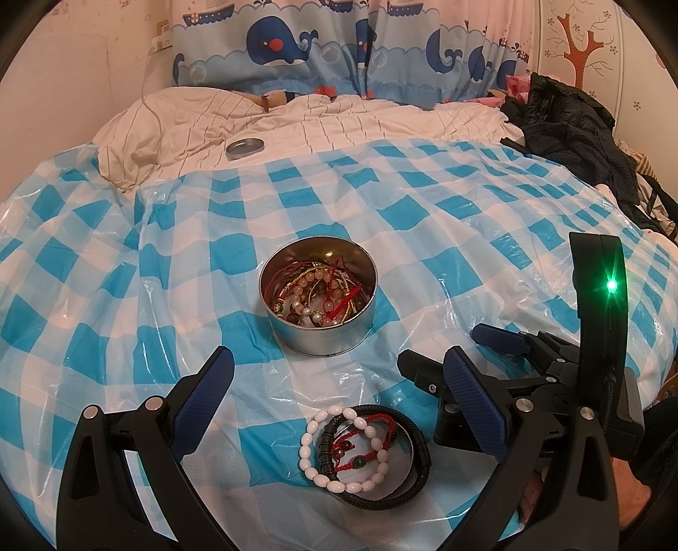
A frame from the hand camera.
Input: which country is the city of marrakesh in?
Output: morocco
Input: How far is the point at (221, 215) away from the striped quilt seen at (339, 123) (centimeters)?
Output: 53.0
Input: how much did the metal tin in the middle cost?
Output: i can't tell what it cost from a photo.
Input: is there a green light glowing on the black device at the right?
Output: yes, there's a small bright green light on it.
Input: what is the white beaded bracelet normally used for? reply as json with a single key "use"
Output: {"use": "worn around the wrist as jewelry"}
Input: What depth does the camera see the point at (272, 493) at (centimeters)?
Output: 11.3
Input: How far would I have to move to get from the point at (227, 75) to the point at (182, 156) in a straight line (centimeters)?
Output: 44.9
